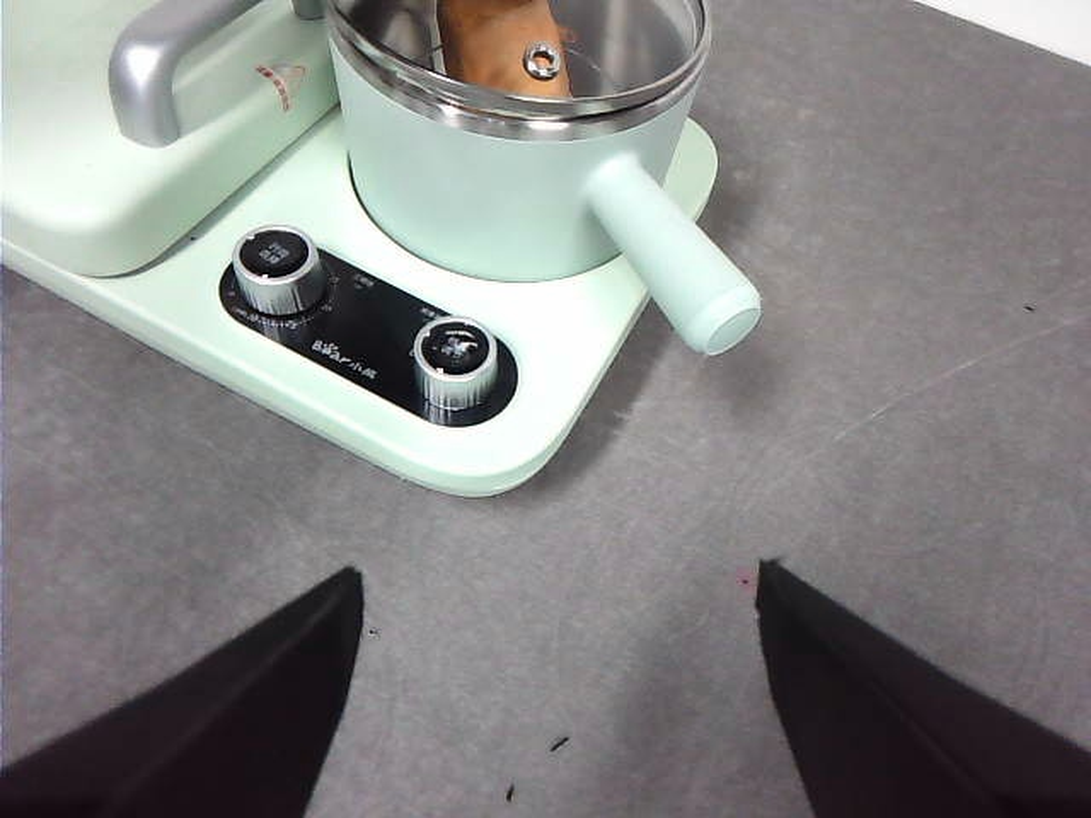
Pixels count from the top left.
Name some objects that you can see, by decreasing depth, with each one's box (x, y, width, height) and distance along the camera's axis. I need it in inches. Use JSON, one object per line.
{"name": "mint green electric cooker", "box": [0, 0, 757, 496], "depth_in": 13.6}
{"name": "brown leather object", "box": [438, 0, 133, 97], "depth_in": 12.3}
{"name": "mint green pot", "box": [327, 0, 433, 354], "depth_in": 12.0}

